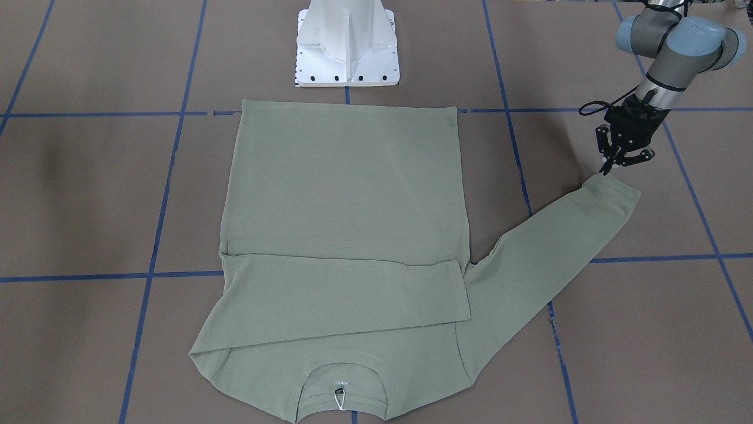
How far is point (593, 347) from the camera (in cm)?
78.6
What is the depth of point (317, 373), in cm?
74.7
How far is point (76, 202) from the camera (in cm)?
87.0
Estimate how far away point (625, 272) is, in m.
0.853
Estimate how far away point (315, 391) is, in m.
0.727
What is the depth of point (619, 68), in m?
1.103
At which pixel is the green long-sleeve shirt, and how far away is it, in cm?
(353, 292), 80.8 cm
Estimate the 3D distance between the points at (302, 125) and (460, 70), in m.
0.441
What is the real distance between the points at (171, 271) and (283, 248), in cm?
22.5
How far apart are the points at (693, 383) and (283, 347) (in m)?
0.779
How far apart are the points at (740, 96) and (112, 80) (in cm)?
162.8
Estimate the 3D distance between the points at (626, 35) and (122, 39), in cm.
122.4
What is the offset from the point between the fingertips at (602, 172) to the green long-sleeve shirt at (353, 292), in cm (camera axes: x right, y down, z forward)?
-56.4, 25.1, -12.5
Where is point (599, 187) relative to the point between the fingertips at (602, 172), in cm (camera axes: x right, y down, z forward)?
-0.3, 3.4, 0.4
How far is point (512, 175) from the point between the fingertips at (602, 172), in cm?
20.4
